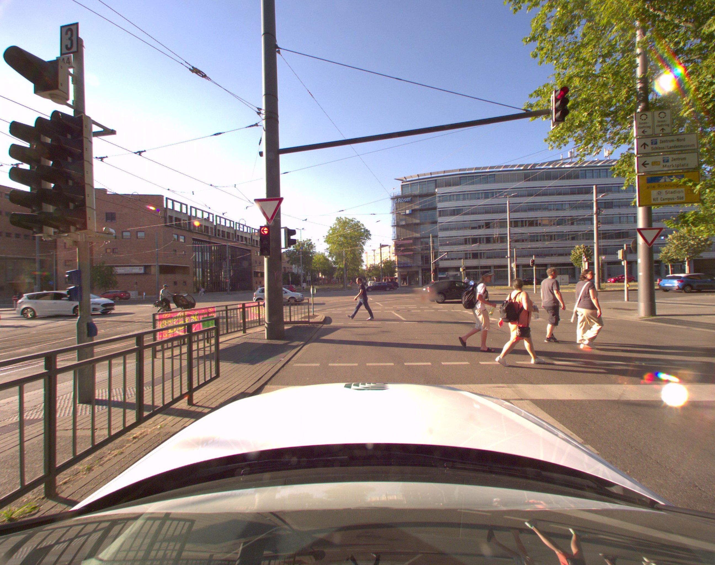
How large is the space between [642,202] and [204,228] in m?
76.2

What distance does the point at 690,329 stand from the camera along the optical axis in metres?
7.89

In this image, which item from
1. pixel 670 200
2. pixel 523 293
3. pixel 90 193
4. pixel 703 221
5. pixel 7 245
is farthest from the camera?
pixel 7 245

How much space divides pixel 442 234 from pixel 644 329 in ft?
178

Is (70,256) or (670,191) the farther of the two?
(70,256)

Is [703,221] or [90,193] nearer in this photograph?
[90,193]

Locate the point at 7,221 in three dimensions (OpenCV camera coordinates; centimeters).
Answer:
(-6577, -1079, 4952)

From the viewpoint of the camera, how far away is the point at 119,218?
5207 centimetres

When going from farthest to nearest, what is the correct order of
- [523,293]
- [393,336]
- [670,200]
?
[670,200]
[393,336]
[523,293]

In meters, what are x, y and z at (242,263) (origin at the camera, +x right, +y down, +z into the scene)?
(-33.72, -4.85, 75.22)

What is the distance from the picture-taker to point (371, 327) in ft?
30.1

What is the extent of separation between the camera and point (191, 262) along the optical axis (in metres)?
60.5

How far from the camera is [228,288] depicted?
6079 cm

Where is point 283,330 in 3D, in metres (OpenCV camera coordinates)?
(-2.26, 1.41, 7.67)

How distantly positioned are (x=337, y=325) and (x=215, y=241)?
70.6 m

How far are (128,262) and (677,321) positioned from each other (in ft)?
234

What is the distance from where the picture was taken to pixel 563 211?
57.2 meters

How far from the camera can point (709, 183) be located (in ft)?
29.6

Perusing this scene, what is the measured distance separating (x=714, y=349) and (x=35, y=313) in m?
29.7

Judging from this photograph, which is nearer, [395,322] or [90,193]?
[90,193]

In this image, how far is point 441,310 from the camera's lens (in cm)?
1411

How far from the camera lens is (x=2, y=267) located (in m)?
54.0

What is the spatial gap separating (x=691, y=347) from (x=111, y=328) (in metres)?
18.4
